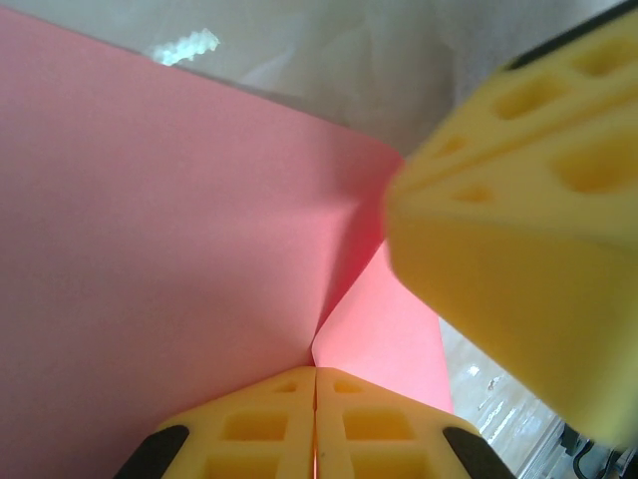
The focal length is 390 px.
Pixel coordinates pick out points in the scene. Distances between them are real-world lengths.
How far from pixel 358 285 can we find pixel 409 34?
2.16 inches

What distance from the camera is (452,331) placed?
13.6cm

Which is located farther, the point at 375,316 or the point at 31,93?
the point at 375,316

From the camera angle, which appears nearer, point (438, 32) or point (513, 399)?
point (438, 32)

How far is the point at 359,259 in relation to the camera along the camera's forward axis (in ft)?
0.30

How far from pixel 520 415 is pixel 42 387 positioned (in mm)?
252

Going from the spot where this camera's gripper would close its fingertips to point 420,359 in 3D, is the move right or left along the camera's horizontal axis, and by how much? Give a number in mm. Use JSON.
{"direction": "right", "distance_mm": 34}

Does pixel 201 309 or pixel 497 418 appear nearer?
pixel 201 309

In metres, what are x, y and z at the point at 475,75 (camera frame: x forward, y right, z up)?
(0.096, 0.040, 0.041)

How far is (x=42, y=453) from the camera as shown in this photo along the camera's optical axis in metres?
0.06

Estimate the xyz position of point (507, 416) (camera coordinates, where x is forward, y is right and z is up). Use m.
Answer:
(0.214, 0.108, -0.096)

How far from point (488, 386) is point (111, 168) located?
0.18 metres

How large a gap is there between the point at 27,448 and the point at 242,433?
0.03m

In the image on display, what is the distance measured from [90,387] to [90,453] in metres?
0.01

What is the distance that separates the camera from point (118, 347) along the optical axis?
60mm

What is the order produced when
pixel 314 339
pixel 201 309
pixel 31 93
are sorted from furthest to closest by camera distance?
1. pixel 314 339
2. pixel 201 309
3. pixel 31 93

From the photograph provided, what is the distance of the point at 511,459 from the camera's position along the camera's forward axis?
252mm

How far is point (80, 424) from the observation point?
0.201ft

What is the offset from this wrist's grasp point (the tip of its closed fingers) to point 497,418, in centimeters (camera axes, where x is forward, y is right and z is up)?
(11.0, 9.7, -5.8)

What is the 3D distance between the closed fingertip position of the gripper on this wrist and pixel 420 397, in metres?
0.06

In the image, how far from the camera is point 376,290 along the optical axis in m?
0.10

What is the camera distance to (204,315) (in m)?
0.07

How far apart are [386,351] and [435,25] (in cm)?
8.2

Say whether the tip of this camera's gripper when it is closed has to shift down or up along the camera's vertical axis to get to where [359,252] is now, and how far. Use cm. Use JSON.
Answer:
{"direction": "up", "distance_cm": 3.2}

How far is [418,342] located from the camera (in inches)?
4.77

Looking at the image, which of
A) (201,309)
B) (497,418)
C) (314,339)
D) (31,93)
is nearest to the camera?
(31,93)

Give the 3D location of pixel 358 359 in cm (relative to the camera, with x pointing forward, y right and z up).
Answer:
(10.3, 1.2, -3.1)
